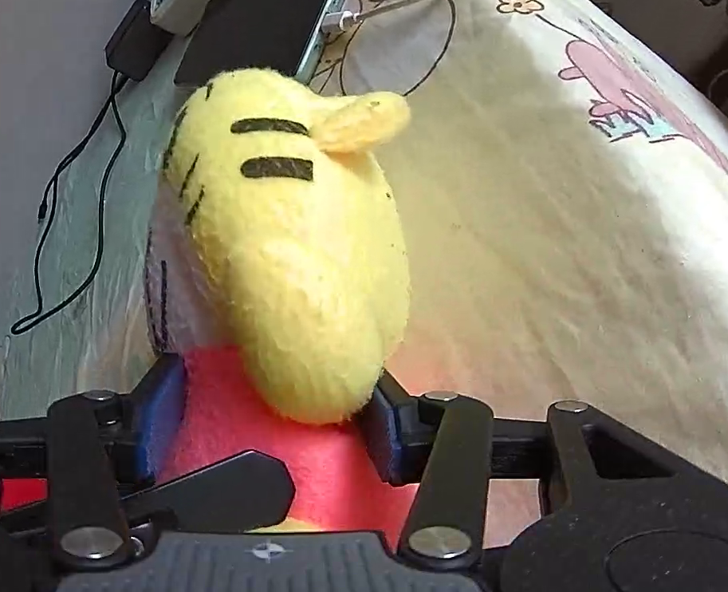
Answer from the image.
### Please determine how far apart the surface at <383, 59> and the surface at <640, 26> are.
approximately 59.7cm

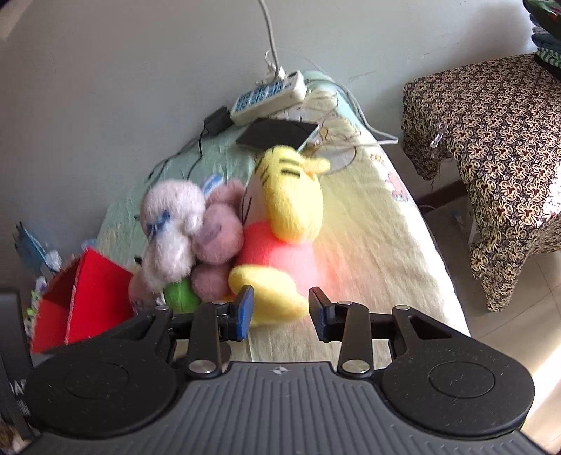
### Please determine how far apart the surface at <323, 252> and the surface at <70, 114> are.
approximately 70.9cm

